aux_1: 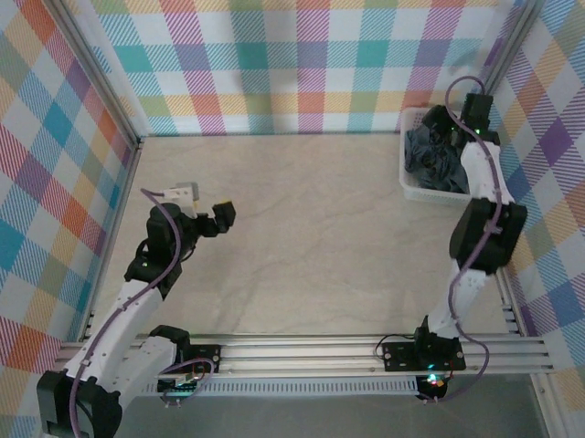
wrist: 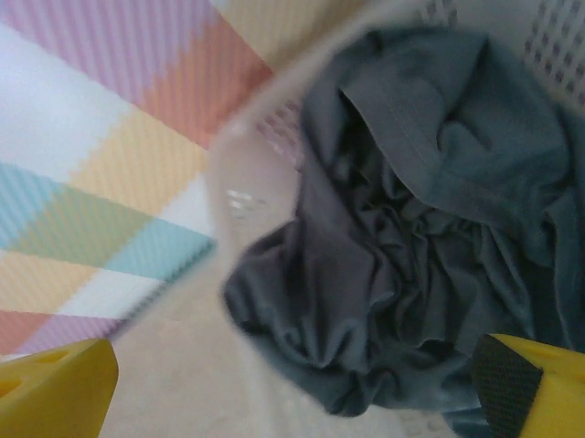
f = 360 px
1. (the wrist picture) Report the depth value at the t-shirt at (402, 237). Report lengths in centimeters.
21.7 cm
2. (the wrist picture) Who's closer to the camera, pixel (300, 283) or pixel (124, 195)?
pixel (300, 283)
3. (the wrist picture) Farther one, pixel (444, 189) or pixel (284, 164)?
pixel (284, 164)
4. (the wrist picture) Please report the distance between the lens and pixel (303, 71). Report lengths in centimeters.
26.1 cm
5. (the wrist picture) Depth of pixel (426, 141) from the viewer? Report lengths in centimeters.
18.0 cm
